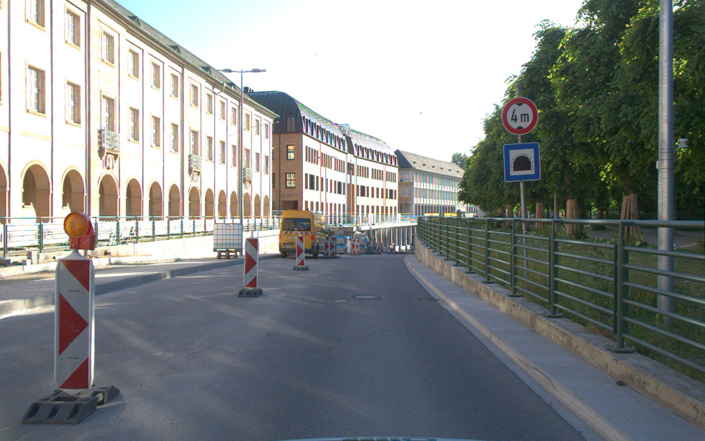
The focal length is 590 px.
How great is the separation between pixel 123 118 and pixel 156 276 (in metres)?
24.8

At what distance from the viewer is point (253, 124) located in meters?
65.0

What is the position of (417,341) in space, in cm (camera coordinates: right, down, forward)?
(77, 156, 779)

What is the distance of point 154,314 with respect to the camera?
9.68 m

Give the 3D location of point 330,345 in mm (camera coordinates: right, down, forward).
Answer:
(-353, 1542, 7475)

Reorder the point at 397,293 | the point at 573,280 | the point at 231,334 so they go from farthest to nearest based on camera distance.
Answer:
the point at 397,293
the point at 231,334
the point at 573,280

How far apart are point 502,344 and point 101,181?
3203 cm

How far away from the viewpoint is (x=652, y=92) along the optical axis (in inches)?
691

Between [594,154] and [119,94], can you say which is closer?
[594,154]

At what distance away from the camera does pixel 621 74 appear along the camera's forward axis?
678 inches

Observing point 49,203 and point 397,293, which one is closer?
point 397,293

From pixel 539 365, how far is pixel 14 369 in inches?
210

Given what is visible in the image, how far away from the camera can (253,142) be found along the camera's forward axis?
213 ft

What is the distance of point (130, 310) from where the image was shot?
9958 mm

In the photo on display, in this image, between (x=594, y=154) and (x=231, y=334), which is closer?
(x=231, y=334)

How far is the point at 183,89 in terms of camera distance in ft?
155

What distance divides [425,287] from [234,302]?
5384 mm

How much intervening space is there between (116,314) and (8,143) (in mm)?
20921

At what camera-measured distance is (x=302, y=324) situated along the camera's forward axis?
9.04m

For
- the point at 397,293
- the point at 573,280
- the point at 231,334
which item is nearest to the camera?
the point at 573,280

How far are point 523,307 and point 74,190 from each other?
30.3 metres

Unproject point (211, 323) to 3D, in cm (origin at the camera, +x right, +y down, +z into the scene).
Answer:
(-224, 154, 904)

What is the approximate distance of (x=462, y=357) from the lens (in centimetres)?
694
